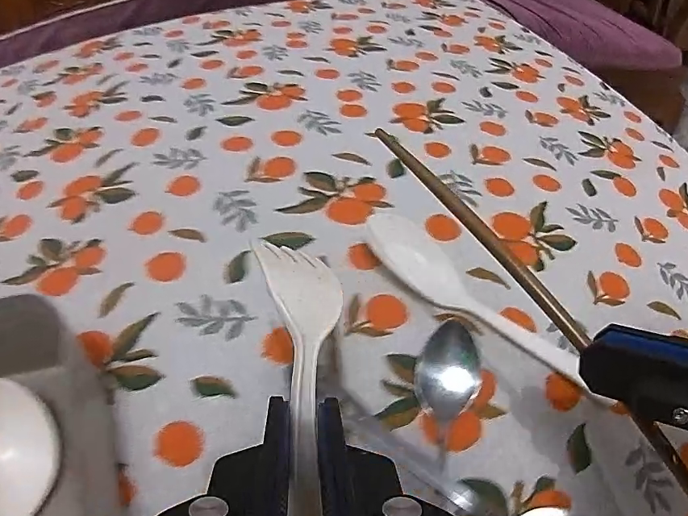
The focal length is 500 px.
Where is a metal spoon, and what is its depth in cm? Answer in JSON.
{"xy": [450, 376], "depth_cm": 20.1}
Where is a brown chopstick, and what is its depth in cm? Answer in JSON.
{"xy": [473, 223], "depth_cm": 28.1}
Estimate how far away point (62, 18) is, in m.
0.866
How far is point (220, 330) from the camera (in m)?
0.236
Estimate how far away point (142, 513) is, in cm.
17.9
